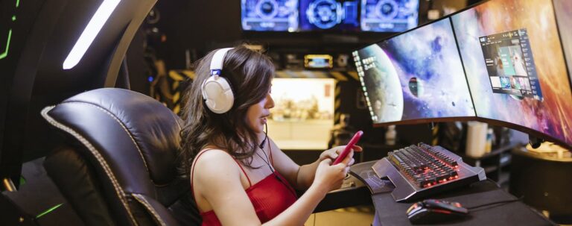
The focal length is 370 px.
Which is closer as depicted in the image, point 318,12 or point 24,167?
point 24,167

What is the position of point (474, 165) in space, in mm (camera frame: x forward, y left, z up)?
(3242, -1652, -456)

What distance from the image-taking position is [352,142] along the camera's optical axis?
1148 millimetres

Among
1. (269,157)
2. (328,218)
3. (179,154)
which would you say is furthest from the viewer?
(328,218)

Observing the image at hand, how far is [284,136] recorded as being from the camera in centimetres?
396

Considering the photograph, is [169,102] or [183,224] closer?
[183,224]

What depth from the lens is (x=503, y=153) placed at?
383 cm

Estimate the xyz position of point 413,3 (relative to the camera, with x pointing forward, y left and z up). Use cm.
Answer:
(363, -125, 107)

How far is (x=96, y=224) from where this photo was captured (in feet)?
3.28

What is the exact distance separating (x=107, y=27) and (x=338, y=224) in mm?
1974

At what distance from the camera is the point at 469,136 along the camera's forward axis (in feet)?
10.6

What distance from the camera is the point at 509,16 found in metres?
1.15

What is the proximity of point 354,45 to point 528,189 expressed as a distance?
1.92 metres

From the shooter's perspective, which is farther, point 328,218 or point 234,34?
point 234,34

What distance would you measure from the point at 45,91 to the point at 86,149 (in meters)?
0.87

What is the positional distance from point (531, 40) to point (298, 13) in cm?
277

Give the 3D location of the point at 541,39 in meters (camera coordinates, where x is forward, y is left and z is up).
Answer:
(1.05, -0.72, 0.21)

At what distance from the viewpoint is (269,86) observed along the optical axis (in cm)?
121

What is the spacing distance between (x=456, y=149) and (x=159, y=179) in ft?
9.66

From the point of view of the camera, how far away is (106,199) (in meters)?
1.03

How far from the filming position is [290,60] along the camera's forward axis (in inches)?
144

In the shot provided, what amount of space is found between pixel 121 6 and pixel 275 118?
7.90ft

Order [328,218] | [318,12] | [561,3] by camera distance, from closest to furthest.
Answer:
[561,3]
[328,218]
[318,12]
